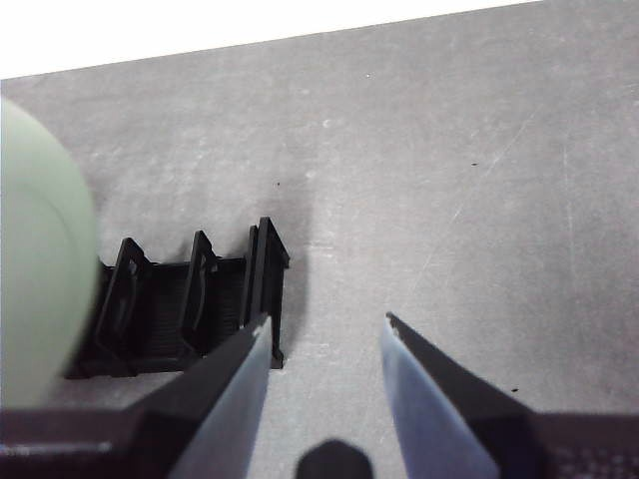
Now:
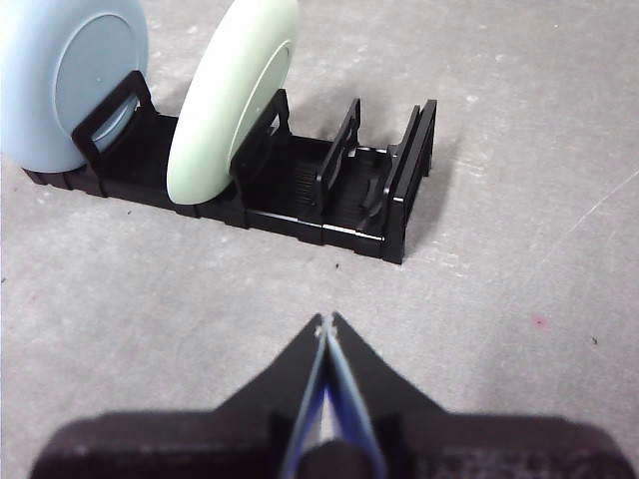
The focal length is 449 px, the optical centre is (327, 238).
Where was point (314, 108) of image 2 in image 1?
[171, 220]
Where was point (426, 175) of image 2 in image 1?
[287, 266]
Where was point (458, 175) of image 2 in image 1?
[314, 259]
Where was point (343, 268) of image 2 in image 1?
hidden
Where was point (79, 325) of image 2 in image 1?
out of view
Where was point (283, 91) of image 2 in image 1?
[128, 240]
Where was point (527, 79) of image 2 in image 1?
[353, 141]
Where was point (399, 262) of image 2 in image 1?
[281, 366]
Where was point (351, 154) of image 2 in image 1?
[214, 269]
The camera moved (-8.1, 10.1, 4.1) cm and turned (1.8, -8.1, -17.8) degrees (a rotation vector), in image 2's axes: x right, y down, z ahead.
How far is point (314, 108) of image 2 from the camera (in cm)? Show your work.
Match in image 1: (171, 220)
Lens distortion: small
Corrected for the turn = (171, 220) rotated by (-1.8, 8.1, 17.8) degrees = (249, 199)
Shift in y = 199 − 108 = 91 px
Pixels from centre = 199 − 238 = -39 px
Depth = (focal length × move down − pixels from centre × move ahead) / shift = (449 × 10.1 − (-39) × 4.1) / 91 = (4534.9 − (-159.9)) / 91 = 4694.8 / 91 = 51.6 cm
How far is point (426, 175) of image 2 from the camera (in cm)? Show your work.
Match in image 1: (287, 266)
Lens distortion: small
Corrected for the turn = (287, 266) rotated by (-1.8, 8.1, 17.8) degrees = (341, 276)
Shift in y = 276 − 175 = 101 px
Pixels from centre = 276 − 238 = 38 px
Depth = (focal length × move down − pixels from centre × move ahead) / shift = (449 × 10.1 − 38 × 4.1) / 101 = (4534.9 − 155.8) / 101 = 4379.1 / 101 = 43.4 cm
